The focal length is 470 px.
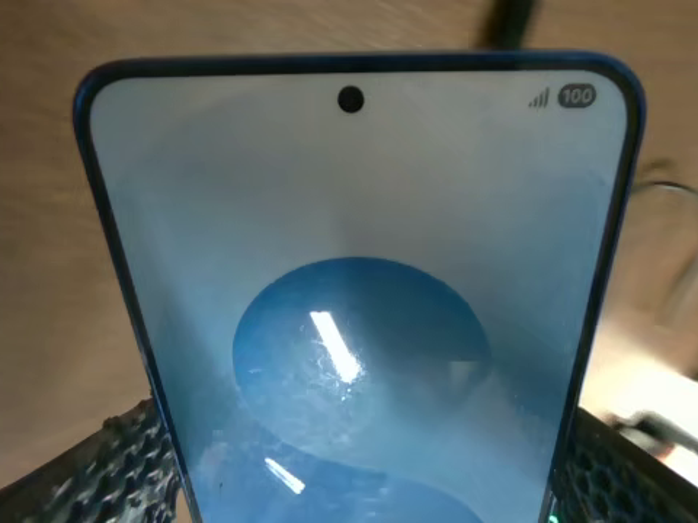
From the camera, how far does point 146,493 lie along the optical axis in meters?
0.08

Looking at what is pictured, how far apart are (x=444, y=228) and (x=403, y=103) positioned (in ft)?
0.06

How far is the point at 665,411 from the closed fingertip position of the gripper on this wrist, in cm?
90.1

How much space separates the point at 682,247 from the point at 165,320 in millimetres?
440

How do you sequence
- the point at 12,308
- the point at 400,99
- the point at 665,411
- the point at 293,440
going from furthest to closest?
the point at 665,411 → the point at 12,308 → the point at 293,440 → the point at 400,99

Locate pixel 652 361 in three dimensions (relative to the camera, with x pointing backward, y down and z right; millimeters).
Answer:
(-536, 118, 359)

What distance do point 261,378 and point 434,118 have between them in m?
0.05

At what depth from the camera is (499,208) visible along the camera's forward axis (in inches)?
2.63

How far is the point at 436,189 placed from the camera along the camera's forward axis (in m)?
0.07

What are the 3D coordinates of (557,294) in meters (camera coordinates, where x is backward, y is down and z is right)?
(-0.072, 0.005, 0.033)

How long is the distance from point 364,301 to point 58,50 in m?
0.08

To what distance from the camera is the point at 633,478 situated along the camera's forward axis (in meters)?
0.07

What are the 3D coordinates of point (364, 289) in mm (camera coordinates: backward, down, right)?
(-75, 4, 3)

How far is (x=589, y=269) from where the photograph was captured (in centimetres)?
7.0

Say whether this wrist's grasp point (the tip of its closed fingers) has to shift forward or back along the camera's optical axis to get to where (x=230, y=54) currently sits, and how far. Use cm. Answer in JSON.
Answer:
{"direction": "forward", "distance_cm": 1.9}

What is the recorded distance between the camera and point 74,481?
0.214 feet

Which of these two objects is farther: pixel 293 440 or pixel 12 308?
pixel 12 308

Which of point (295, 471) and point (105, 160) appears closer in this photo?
point (105, 160)

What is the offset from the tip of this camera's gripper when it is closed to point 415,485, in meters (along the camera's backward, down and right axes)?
(0.003, 0.011, 0.009)

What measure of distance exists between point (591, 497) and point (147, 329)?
3.17 inches

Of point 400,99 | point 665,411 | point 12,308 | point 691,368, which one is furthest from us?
point 665,411

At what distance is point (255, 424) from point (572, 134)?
72mm

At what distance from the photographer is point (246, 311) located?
3.05 inches

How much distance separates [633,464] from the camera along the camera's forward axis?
67mm

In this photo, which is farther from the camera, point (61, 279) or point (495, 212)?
point (61, 279)

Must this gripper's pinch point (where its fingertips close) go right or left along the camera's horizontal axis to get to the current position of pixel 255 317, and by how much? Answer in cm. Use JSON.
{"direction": "left", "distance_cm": 2.0}

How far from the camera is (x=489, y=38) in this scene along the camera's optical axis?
155mm
